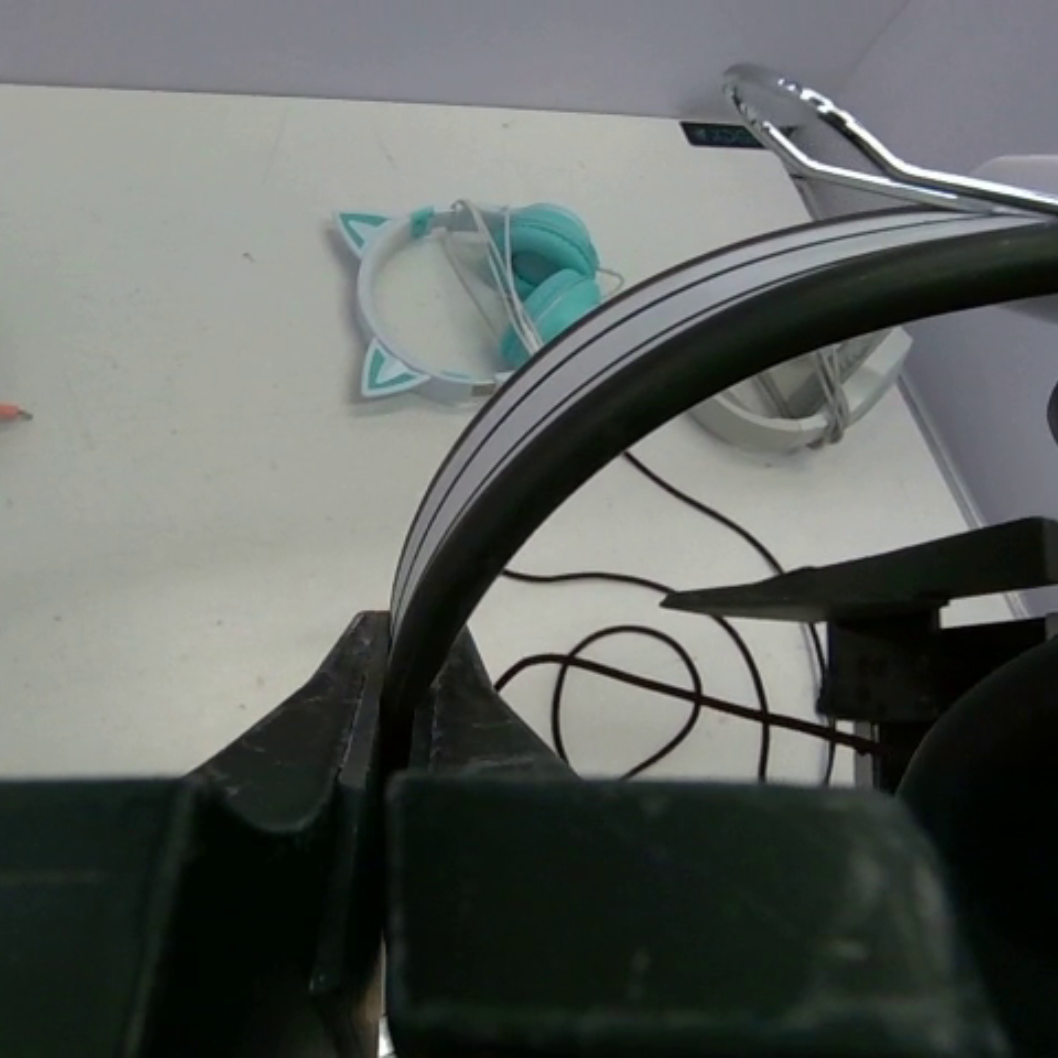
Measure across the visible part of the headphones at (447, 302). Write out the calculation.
Real size: about 18.3 cm
Opposite edges: (357, 311), (599, 288)
Size in pixels = sqrt((599 - 357)^2 + (311 - 288)^2) = 243 px
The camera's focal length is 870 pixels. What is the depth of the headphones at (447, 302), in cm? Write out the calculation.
Distance = focal length * real size / size in pixels = 870 * 18.3 / 243 = 65.5 cm
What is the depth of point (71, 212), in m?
0.629
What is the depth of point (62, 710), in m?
0.498
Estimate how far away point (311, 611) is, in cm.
56.6
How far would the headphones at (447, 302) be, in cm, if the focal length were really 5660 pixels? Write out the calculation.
Distance = focal length * real size / size in pixels = 5660 * 18.3 / 243 = 426.2 cm
